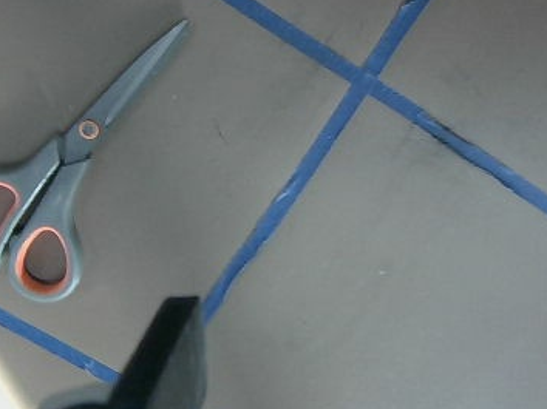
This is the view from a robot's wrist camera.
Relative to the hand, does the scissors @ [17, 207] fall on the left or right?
Left

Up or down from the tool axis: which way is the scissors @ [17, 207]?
Down

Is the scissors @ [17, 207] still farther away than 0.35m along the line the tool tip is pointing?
No

